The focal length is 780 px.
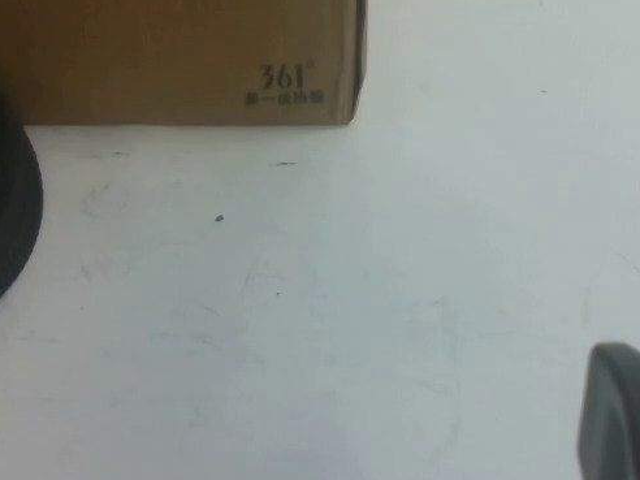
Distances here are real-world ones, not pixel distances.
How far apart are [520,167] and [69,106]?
21.9cm

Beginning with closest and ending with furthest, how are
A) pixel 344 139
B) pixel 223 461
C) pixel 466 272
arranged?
pixel 223 461 → pixel 466 272 → pixel 344 139

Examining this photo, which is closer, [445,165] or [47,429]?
[47,429]

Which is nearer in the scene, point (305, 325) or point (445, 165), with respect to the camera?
point (305, 325)

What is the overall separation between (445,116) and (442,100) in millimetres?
15

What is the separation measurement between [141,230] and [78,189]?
0.146 ft

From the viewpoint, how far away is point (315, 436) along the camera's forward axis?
9.81 inches

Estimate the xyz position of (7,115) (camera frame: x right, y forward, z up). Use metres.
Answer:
(-0.137, 0.351, 0.055)

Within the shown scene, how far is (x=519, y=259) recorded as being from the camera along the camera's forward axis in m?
0.307

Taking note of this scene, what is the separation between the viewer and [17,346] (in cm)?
28.3

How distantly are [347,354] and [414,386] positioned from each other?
26 mm

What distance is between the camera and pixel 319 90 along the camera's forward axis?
377mm

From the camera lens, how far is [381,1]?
48.5 centimetres

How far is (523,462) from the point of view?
0.240m

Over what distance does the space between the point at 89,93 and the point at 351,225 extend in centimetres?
14.9

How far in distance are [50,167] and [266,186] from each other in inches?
4.01

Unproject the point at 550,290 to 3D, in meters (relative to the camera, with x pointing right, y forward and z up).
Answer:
(0.087, 0.294, -0.019)

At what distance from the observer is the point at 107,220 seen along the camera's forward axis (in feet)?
1.099

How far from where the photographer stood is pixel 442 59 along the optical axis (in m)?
0.429

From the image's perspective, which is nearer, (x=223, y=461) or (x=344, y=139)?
(x=223, y=461)

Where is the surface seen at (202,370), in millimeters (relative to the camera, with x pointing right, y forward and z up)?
(-41, 272, -45)

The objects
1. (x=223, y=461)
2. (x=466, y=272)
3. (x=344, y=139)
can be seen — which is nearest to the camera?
(x=223, y=461)

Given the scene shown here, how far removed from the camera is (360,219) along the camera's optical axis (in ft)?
1.080
